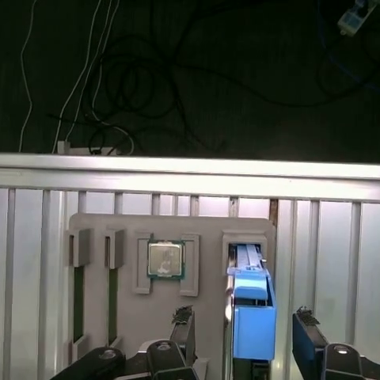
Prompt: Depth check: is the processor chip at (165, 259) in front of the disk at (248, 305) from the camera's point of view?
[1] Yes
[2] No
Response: 2

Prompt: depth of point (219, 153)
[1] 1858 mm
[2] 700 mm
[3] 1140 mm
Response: 3

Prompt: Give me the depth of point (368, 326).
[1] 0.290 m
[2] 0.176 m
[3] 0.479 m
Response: 1

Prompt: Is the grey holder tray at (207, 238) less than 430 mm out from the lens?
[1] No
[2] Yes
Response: 2

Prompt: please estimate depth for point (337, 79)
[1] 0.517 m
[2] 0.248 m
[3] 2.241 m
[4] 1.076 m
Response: 4

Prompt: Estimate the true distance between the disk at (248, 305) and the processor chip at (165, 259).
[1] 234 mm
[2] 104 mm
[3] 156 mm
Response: 3

